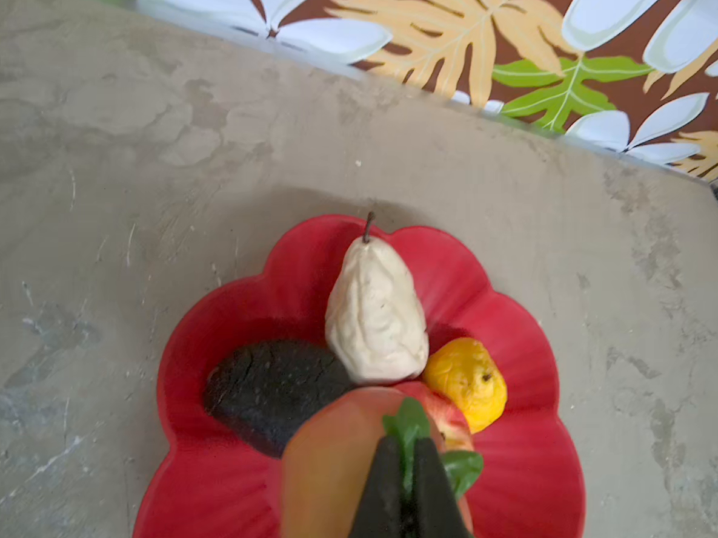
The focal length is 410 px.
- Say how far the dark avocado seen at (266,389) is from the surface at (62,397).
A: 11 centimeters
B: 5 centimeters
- A: 11 centimeters
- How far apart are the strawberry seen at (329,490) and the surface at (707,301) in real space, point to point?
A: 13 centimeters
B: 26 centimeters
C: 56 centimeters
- C: 56 centimeters
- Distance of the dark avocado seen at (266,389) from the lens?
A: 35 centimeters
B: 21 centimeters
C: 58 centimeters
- B: 21 centimeters
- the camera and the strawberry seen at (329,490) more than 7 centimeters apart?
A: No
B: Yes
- B: Yes
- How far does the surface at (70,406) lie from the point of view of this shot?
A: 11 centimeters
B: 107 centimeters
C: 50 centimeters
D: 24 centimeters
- D: 24 centimeters
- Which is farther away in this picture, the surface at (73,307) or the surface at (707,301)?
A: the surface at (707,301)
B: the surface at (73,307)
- A: the surface at (707,301)
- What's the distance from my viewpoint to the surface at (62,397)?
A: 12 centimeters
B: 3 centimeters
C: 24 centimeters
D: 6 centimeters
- C: 24 centimeters
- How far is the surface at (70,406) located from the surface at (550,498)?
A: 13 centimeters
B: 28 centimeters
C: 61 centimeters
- B: 28 centimeters
